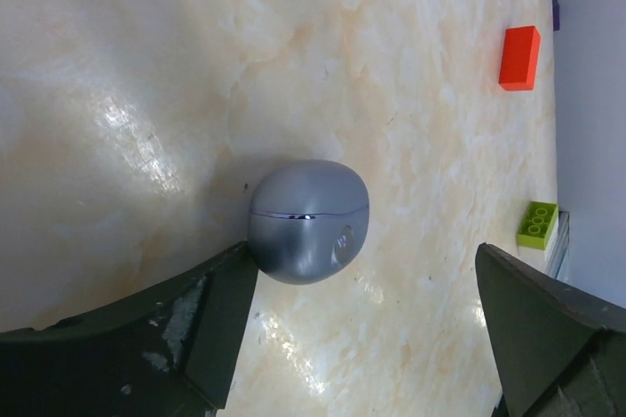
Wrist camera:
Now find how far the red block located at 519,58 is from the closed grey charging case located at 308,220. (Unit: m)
0.295m
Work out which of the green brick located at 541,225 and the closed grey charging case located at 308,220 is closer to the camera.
The closed grey charging case
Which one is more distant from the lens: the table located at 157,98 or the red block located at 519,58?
The red block
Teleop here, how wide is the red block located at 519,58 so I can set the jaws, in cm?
3.2cm
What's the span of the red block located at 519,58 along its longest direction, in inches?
2.2in
